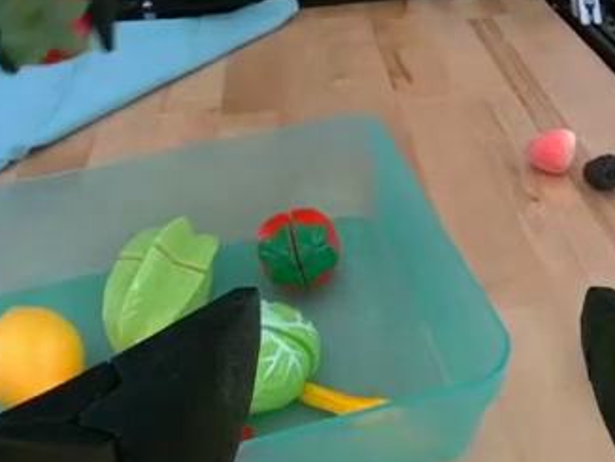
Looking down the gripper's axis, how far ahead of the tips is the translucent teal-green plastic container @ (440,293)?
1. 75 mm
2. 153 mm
2
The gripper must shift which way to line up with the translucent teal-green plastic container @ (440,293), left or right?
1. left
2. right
2
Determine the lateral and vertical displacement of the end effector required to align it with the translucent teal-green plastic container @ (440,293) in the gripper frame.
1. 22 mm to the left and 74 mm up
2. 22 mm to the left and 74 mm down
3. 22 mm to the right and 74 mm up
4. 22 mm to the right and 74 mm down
4
